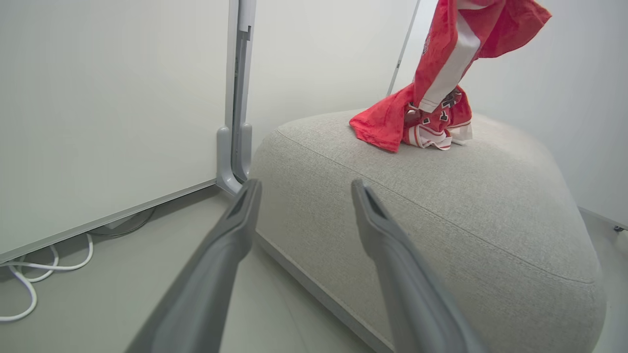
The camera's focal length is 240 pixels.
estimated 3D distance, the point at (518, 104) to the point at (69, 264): 65 inches
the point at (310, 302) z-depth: 20 inches
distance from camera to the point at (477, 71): 45 inches
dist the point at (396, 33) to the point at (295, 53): 29 inches
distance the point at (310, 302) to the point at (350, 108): 36 inches
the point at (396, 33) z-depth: 47 inches
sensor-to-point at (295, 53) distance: 30 inches
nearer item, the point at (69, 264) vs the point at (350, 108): the point at (69, 264)
